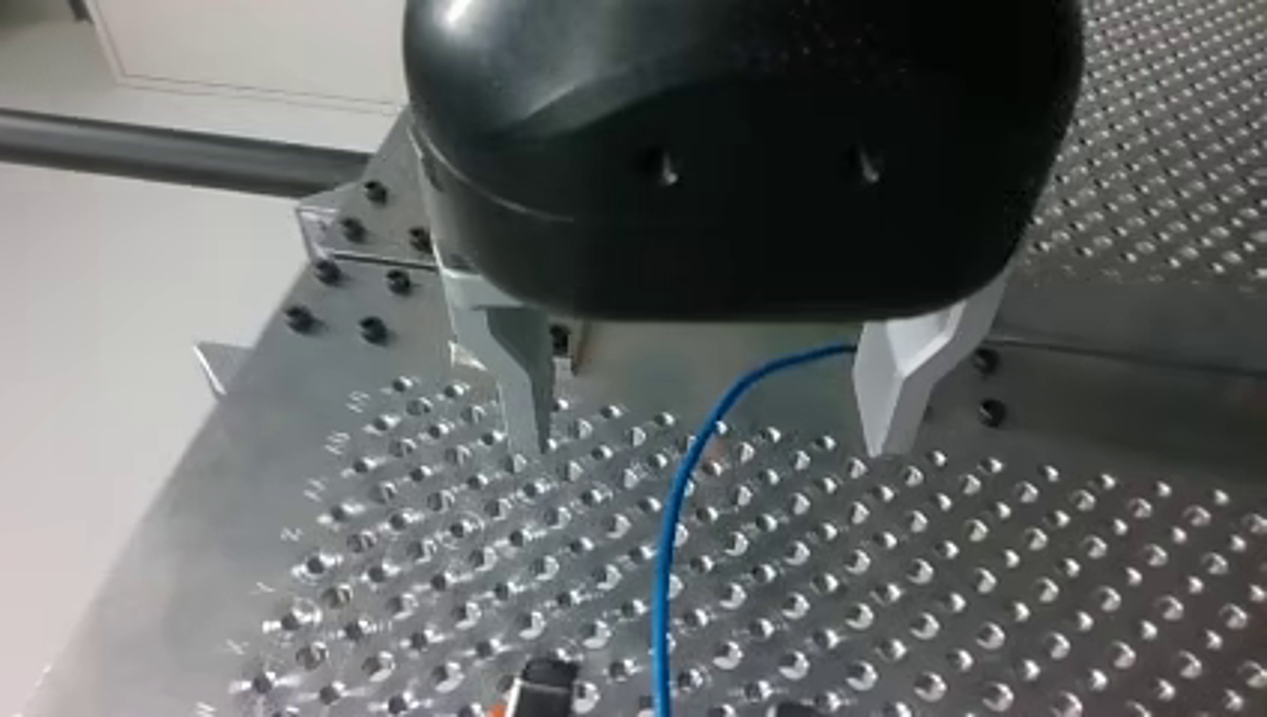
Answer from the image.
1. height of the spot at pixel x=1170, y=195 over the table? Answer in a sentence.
Its height is 0.0in.
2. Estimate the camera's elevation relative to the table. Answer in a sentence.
The camera is at 9.9in.
